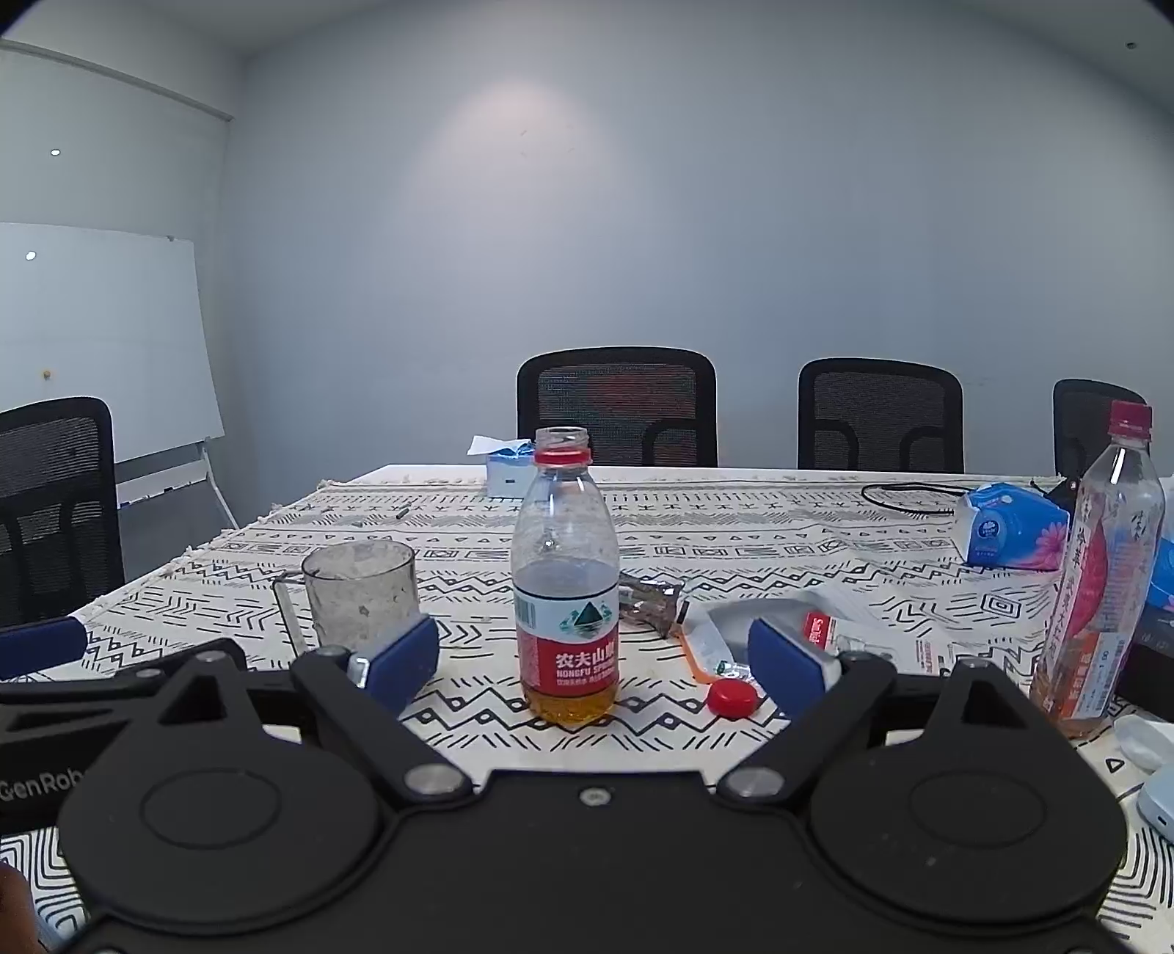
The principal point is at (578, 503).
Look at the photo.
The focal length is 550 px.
(1) What is the 3D position of the blue tissue pack relative to the camera, given as x, y, z in centimetres with axes x right, y down, z forward?
Solution: (48.6, 4.2, 48.9)
(2) Determine the 3D coordinates of the bottle in the camera frame, defined as x right, y down, z forward, and express them in centimetres.
Solution: (-1.5, 5.6, 30.2)
